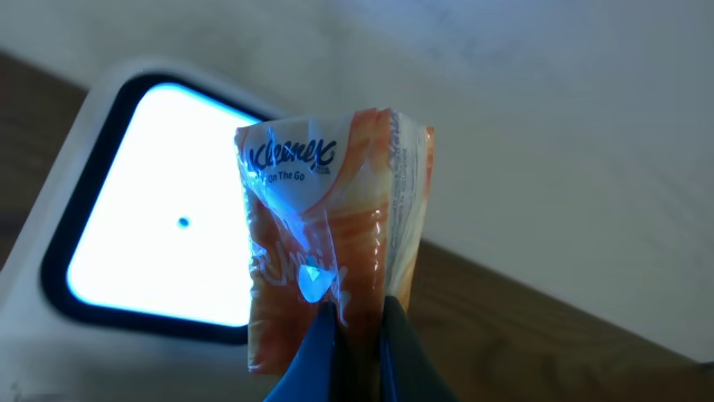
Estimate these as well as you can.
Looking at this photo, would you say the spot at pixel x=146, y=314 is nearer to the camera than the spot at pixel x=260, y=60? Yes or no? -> yes
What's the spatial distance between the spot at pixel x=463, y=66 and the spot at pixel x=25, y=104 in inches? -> 8.7 inches
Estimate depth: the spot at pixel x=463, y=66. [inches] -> 7.3 inches
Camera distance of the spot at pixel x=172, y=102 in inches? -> 5.0 inches
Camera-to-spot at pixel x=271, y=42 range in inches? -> 7.0 inches
